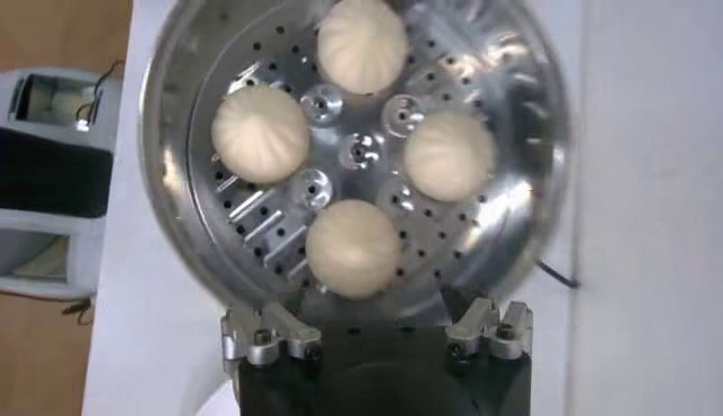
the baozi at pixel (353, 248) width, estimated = 6.7 cm
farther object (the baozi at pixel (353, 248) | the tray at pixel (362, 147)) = the tray
